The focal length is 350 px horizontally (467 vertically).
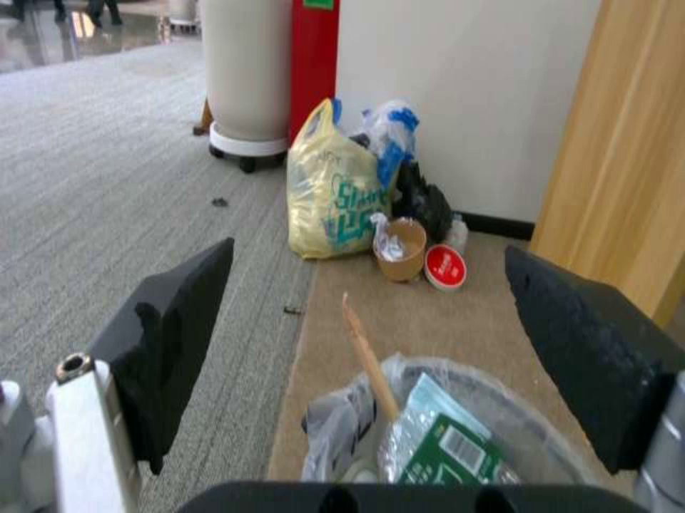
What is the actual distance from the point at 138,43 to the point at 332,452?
13.963 ft

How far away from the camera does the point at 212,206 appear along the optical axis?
1174 millimetres

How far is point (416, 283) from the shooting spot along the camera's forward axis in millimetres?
950

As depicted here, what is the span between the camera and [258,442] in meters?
0.59

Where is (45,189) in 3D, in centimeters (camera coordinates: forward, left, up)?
(112.1, 96.7, 17.0)

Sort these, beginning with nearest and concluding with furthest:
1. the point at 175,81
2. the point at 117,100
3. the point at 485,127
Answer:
the point at 485,127
the point at 117,100
the point at 175,81

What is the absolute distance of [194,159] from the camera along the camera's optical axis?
57.09 inches

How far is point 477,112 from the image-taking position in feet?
3.47

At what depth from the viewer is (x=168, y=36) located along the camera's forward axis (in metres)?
3.94

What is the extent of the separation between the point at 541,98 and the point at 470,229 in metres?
0.36

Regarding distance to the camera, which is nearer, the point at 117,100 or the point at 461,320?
the point at 461,320

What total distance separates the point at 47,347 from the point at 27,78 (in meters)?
2.23

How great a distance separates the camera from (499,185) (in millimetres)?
1132

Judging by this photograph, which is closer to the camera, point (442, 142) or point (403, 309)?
point (403, 309)

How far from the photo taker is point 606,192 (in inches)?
25.52

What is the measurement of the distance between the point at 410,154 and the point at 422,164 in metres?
0.18

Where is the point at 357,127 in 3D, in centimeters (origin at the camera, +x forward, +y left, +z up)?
(101.2, -4.4, 28.7)

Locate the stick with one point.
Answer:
(368, 357)
